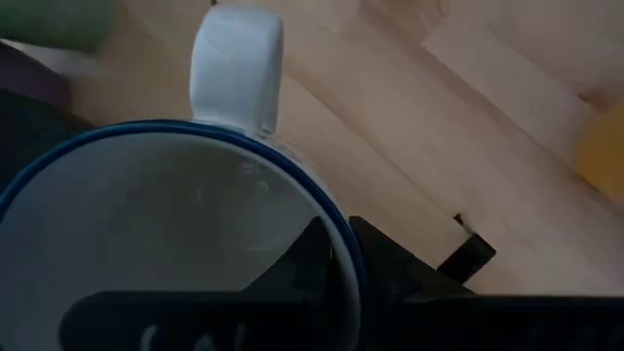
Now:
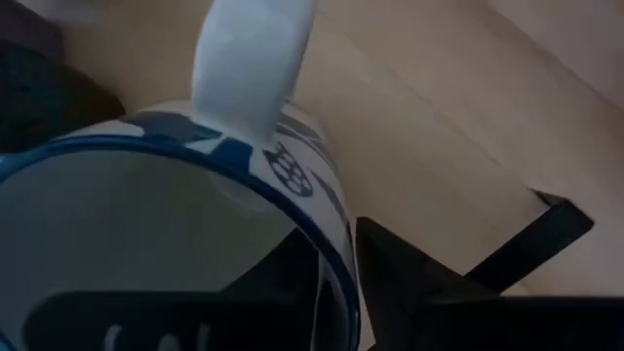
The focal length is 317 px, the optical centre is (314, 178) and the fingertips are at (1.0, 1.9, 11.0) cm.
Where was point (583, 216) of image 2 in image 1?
[490, 248]
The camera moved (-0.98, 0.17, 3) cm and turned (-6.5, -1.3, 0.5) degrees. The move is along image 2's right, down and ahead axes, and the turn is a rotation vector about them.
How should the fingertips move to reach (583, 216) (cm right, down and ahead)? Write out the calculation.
Same point in image 1: (490, 248)
Lens distortion: small
Without the rotation = (490, 248) rotated by (6.5, 1.3, -0.5) degrees = (497, 210)
Disparity in x = 497 − 583 = -86 px
Pixels from centre = 497 − 314 = 183 px
Depth = (focal length × move right − pixels from centre × move ahead) ÷ disparity = (317 × (-0.98) − 183 × 3) ÷ (-86) = (-310.66 − 549) ÷ (-86) = -859.66 ÷ (-86) = 10.0 cm
Right of the camera = (x − centre x) × depth ÷ focal length = (583 − 314) × 10.0 ÷ 317 = 8.5 cm
Down from the camera = (y − centre y) × depth ÷ focal length = (216 − 178) × 10.0 ÷ 317 = 1.2 cm
From the fingertips = (right, down, depth) − fingertips = (8.5, 1.2, 10.0) − (1.0, 1.9, 11.0) = (7.5, -0.7, -1.0) cm
Between the fingers? no
